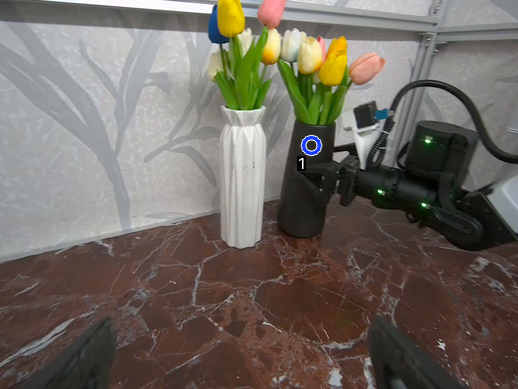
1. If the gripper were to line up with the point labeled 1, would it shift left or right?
right
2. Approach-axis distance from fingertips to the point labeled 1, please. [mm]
around 359 mm
